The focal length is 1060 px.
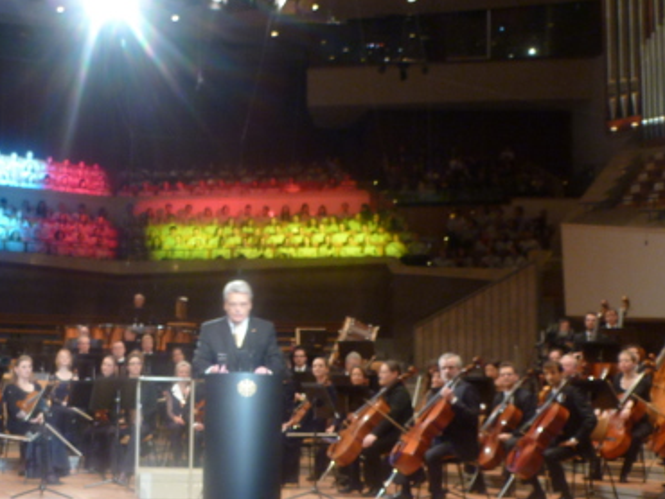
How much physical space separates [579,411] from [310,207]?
1176 centimetres

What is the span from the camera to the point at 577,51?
2065 cm

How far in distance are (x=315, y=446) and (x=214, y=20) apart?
42.1 feet

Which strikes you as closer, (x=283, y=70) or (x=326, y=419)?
(x=326, y=419)

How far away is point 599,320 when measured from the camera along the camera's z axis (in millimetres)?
11862

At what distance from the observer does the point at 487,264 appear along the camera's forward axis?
17.6m

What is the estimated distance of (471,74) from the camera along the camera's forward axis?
2069 cm

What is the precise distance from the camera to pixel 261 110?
22472 mm

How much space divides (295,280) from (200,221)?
2.42 m

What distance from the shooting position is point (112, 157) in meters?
22.2

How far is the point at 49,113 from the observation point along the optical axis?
21.8 m

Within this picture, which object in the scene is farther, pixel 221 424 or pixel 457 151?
pixel 457 151

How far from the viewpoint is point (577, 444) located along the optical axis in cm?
841

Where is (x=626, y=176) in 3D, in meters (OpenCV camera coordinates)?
(4.62, -1.14, 17.77)

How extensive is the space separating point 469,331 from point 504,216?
3.02 meters

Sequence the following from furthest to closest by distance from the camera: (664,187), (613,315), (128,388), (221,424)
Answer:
(664,187)
(613,315)
(128,388)
(221,424)

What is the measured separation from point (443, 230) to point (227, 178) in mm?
4222

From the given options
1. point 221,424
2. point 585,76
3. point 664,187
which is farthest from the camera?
point 585,76

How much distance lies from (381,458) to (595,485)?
1823mm

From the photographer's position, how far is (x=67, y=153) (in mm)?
21776

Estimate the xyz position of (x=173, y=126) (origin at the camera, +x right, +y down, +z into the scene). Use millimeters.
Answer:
(-3402, -2634, 22474)

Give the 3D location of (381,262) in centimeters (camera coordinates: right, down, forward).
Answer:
(79, 23, 1780)
